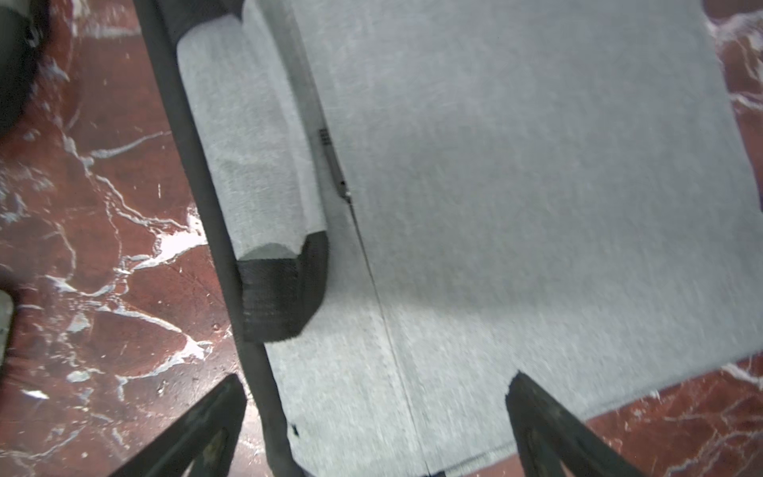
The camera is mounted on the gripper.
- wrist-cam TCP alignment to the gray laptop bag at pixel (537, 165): Right: 0.090 meters and up: 0.053 meters.
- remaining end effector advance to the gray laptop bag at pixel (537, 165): 0.090 meters.
